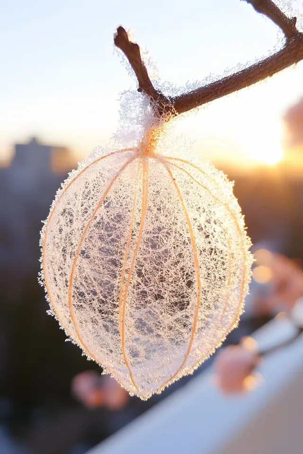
Need depth of the ornament from the camera. Use meters.
0.081
What's the distance to the blurred pink blossom located at (236,367) from the camera position? Use meters.
0.203
dist the blurred pink blossom located at (236,367) to the ornament located at (145,262)? Use meters.
0.138
From the camera, how far is the point at (180,216)? Use meters.
0.081
What is the depth value of the point at (39,171)? Use meters.
0.248
how far away is the point at (18,318) from the camera in this shot
Use meters.
0.247
